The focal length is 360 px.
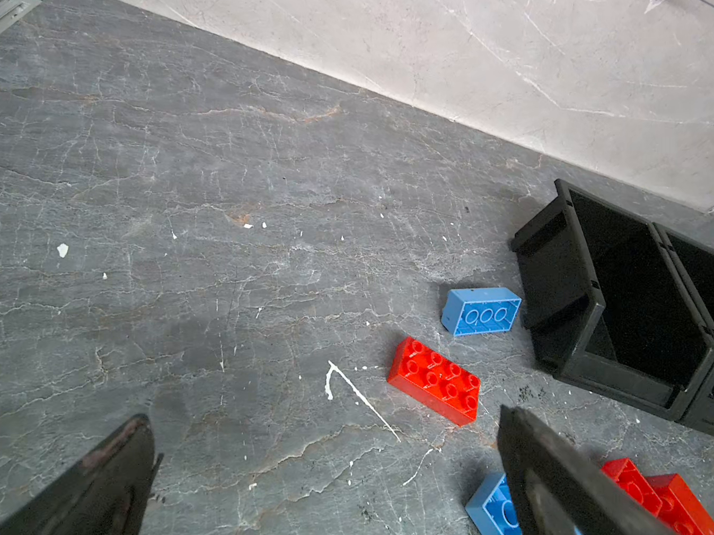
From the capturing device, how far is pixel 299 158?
0.364 m

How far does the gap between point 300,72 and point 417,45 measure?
16.6 cm

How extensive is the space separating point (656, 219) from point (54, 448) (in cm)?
78.0

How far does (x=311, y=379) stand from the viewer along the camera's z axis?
257mm

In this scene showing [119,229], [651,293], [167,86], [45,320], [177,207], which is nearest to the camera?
[45,320]

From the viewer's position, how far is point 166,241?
264mm

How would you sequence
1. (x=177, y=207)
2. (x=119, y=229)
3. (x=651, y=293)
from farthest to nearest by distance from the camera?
(x=651, y=293), (x=177, y=207), (x=119, y=229)

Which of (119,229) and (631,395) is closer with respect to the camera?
(119,229)

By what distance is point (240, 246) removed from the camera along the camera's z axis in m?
0.287

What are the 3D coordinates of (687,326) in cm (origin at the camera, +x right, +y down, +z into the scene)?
(28.4, 4.6, 33.5)

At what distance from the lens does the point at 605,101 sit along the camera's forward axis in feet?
1.797

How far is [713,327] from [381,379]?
0.292 meters

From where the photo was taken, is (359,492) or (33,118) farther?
(33,118)

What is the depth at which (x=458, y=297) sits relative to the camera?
30.6cm

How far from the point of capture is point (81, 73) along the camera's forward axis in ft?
1.026

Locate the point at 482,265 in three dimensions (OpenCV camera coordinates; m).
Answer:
(0.129, -0.004, 0.385)

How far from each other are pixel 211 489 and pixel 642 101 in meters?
0.710

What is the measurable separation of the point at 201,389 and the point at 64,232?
14.6 cm

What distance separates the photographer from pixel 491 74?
509 mm

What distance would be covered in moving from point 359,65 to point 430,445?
447 millimetres

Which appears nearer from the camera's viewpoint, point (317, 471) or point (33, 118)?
point (317, 471)

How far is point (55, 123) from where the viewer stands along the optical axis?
0.907ft

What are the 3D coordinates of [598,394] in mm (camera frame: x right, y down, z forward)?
(219, 107, 353)
